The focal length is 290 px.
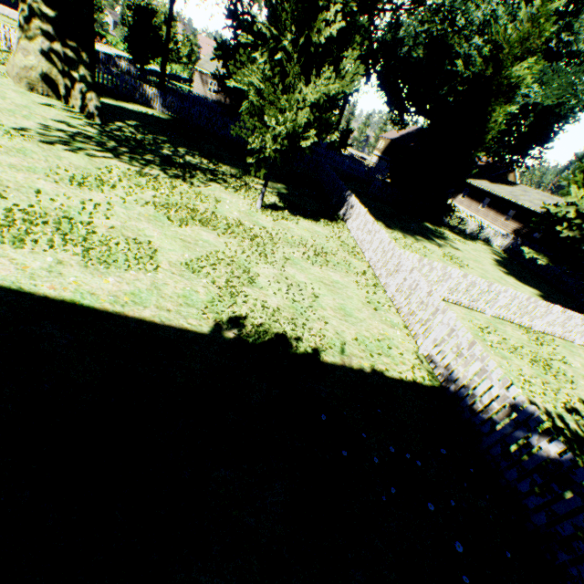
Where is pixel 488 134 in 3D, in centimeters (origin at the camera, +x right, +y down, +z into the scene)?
(1504, -1204, 2233)

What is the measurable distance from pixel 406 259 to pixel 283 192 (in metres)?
8.92

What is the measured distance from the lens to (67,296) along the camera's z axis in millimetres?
4719

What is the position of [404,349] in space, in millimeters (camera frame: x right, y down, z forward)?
(2789, 1411, 7227)

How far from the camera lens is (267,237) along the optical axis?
31.8 ft

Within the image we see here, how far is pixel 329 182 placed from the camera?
1947cm

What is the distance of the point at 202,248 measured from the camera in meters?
7.54

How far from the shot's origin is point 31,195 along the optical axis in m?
6.64

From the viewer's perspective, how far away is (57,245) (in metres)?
5.59

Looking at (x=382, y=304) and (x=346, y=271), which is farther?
(x=346, y=271)

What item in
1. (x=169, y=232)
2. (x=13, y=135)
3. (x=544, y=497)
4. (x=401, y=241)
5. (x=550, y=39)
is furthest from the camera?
(x=550, y=39)

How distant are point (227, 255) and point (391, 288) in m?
5.18

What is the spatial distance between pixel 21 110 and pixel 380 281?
14558 millimetres

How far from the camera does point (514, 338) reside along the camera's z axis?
1055 centimetres

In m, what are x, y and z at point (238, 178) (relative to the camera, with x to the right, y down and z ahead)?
(-2.78, -5.91, 15.20)

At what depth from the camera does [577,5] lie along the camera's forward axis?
33312mm

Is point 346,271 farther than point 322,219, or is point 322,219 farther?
point 322,219

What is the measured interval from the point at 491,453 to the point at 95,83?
19.4 meters

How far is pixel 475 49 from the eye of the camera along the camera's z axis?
32.1 metres

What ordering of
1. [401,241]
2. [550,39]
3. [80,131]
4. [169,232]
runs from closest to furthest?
1. [169,232]
2. [80,131]
3. [401,241]
4. [550,39]

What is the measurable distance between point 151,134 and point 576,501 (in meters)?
19.4

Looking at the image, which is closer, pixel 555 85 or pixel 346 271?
pixel 346 271

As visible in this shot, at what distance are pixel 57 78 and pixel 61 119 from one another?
10.8 ft
